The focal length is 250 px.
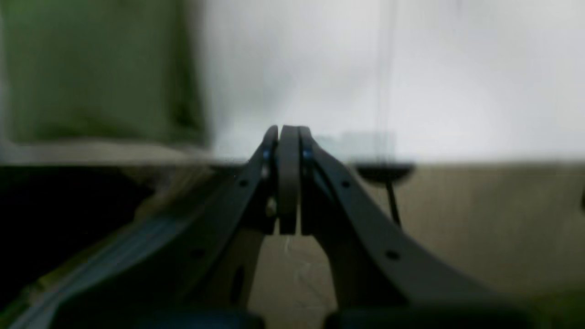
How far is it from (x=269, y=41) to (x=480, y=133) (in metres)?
0.162

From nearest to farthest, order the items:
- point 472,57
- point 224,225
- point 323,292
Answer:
1. point 224,225
2. point 472,57
3. point 323,292

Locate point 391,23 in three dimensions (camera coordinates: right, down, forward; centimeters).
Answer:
(6.4, -9.2, 16.2)

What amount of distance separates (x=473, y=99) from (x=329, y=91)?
9.6cm

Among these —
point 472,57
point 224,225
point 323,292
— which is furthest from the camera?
point 323,292

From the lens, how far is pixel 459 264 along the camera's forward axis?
966 mm

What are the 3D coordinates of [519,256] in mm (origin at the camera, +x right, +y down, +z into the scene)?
(828, 336, 905)

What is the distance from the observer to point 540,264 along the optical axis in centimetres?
89.8

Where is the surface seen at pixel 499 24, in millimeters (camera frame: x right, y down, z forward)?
(125, -85, 149)

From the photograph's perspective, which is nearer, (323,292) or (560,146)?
(560,146)

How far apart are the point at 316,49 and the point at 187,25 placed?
0.339 feet

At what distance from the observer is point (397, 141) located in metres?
0.188

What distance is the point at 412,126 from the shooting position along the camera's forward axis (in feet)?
0.595

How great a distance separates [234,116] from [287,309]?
126.1 cm

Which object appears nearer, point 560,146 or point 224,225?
point 224,225

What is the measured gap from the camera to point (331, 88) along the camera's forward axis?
0.185 m

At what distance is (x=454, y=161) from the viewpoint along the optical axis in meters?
0.185

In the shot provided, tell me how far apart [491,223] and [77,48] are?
1.163 metres

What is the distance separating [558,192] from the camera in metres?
0.809

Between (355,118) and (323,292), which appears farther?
(323,292)

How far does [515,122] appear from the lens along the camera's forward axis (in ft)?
0.543

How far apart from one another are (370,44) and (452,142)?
3.58 inches

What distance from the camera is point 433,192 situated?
895 millimetres
